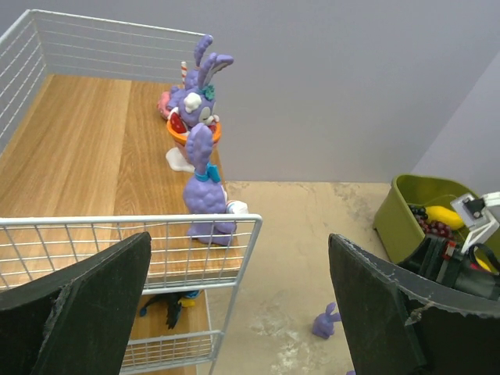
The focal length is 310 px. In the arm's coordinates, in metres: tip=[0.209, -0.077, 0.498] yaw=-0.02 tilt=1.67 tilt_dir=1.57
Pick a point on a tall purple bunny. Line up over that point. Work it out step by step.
Tall purple bunny: pixel (204, 194)
Spot straight below the gripper: (217, 311)
Error right in the picture ≈ -0.019 m
Error up in the picture ≈ 0.055 m
Picture right, in the arm's axes = (cos(yaw), sin(yaw)) = (cos(-0.02), sin(-0.02)) = (1.000, -0.020)
Picture up, in the arm's axes = (-sin(yaw), cos(yaw)) = (0.020, 1.000)
Move = error right · picture right + error up · picture up = -0.019 · (1.000, -0.020) + 0.055 · (0.020, 1.000) = (-0.018, 0.055) m
Goal = tip + move = (0.209, -0.077) + (-0.018, 0.055) = (0.191, -0.022) m
Distance to move = √((-0.018)² + 0.055²) = 0.058 m
Already lined up (within 0.02 m)? 0.058 ≥ 0.02, so no
